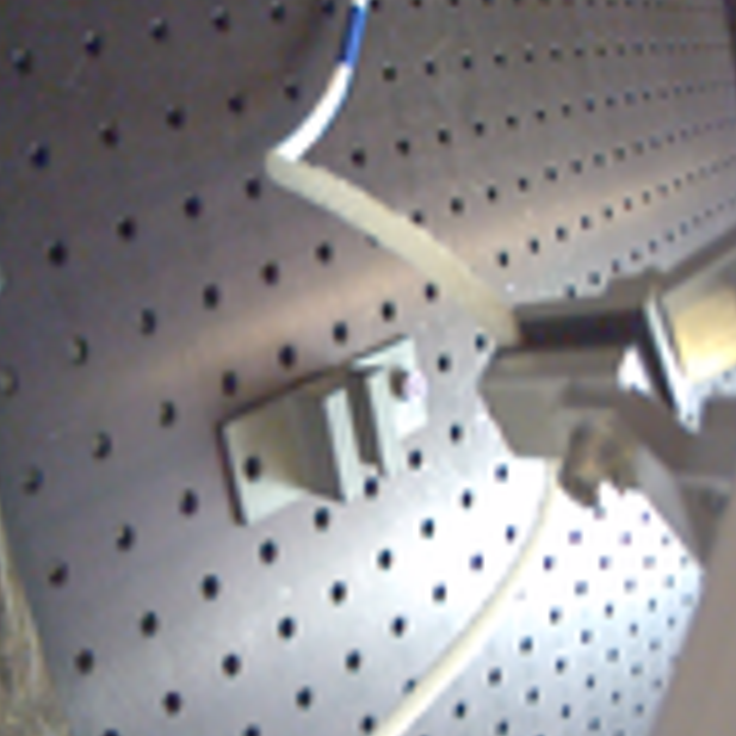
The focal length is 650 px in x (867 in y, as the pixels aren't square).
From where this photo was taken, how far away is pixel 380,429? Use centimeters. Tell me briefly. Pixel 380,429 is at a depth of 22.7 centimeters.
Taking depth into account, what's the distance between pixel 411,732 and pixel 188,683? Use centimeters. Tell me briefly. From pixel 411,732 to pixel 188,683 it is 10.9 centimeters.
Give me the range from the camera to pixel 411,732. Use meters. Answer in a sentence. Relative to the camera, pixel 411,732 sits at a depth of 0.273 meters.
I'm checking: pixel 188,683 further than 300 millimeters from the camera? No.
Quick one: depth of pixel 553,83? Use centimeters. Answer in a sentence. In this image, the depth of pixel 553,83 is roughly 32.7 centimeters.
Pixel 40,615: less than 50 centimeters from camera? Yes.
